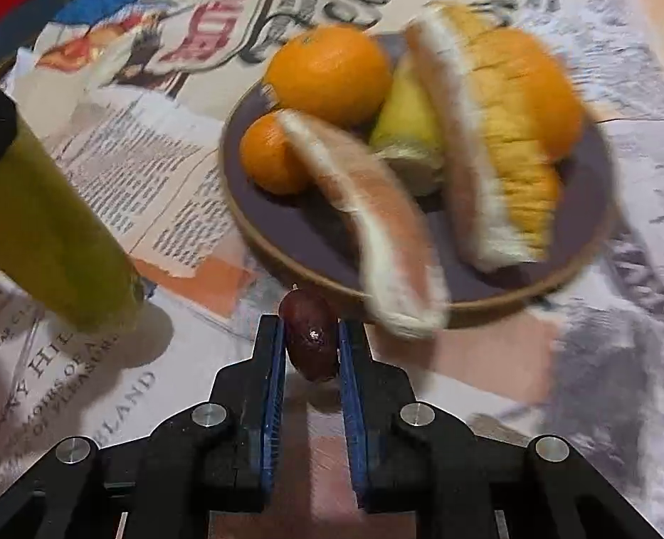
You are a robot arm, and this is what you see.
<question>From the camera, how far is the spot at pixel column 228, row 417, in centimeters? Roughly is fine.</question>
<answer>8 cm</answer>
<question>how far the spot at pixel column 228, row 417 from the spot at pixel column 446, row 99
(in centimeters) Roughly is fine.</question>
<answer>13 cm</answer>
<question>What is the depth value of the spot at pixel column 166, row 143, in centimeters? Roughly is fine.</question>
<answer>23 cm</answer>
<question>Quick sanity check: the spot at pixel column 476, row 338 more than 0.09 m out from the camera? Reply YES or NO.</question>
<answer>YES</answer>
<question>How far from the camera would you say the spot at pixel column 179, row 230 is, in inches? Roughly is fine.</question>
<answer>8 in</answer>
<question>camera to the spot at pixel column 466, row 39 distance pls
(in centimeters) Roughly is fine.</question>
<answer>13 cm</answer>
